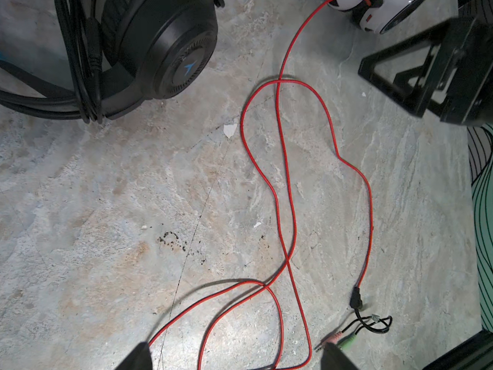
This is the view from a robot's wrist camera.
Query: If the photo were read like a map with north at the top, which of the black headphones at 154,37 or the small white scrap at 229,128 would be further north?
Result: The black headphones.
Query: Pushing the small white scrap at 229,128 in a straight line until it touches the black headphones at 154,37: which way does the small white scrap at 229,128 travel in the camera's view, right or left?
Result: Left.
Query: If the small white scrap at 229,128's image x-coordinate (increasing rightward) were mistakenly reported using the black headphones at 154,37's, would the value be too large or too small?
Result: Too small.
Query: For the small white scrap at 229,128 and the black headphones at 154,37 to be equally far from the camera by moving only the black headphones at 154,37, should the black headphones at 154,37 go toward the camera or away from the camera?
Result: Away from the camera.
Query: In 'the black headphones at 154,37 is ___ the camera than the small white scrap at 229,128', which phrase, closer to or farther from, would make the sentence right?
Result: Closer to.
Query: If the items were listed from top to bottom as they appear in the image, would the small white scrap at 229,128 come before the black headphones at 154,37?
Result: No.
